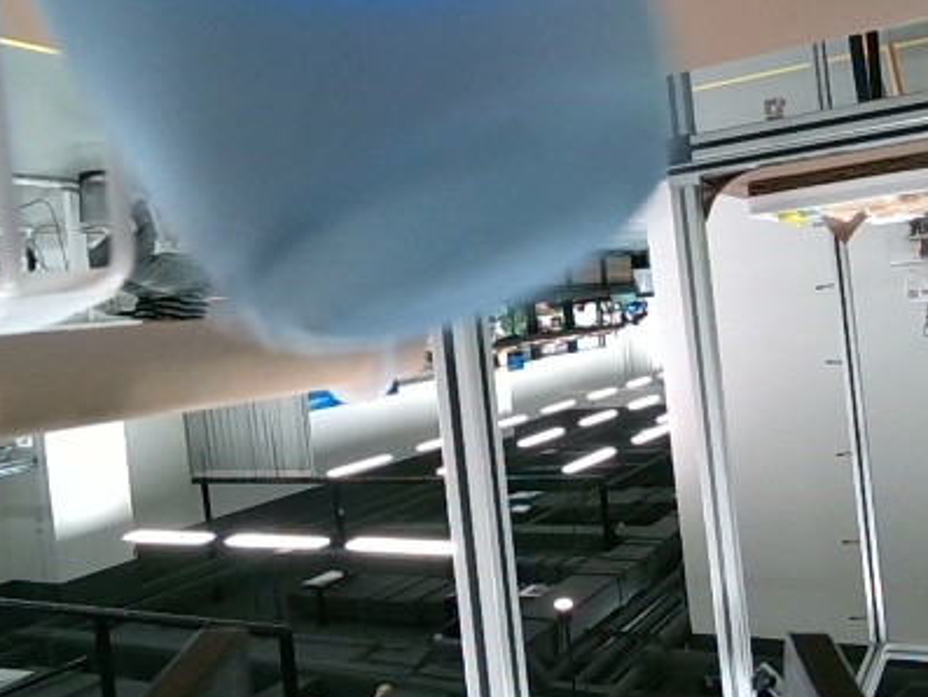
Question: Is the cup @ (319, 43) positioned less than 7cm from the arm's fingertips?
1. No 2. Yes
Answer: 1

